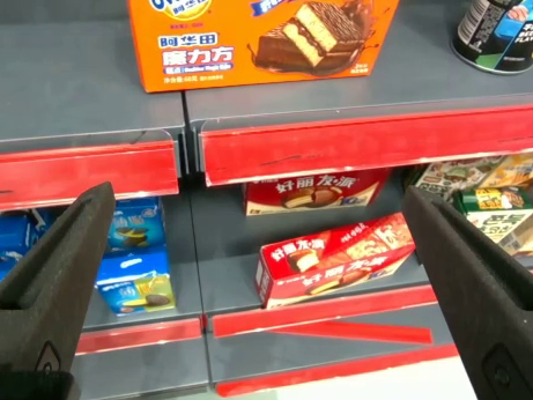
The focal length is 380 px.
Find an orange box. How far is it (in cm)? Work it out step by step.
Location: (259, 42)
Edge pixels: (135, 46), (380, 46)
Size in the image = 380 − 135 = 245 px
Actual size ≈ 18.5 cm
Depth = focal length × actual size / size in the image = 380 × 18.5 / 245 = 28.7 cm
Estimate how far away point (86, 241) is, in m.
0.100
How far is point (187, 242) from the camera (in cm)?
68.0
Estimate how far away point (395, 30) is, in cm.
34.3
